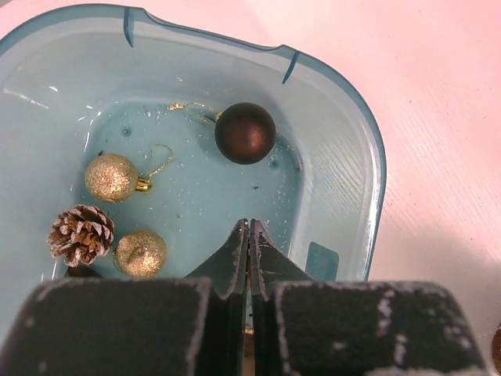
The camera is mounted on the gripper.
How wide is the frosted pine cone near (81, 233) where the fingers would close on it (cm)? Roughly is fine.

4 centimeters

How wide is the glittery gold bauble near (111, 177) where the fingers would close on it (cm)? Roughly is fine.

4 centimeters

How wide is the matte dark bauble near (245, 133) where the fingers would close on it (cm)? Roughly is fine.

5 centimeters

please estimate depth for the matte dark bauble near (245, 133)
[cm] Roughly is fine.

22 centimeters

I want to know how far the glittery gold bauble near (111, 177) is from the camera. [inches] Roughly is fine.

9 inches

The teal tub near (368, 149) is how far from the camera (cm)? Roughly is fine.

20 centimeters

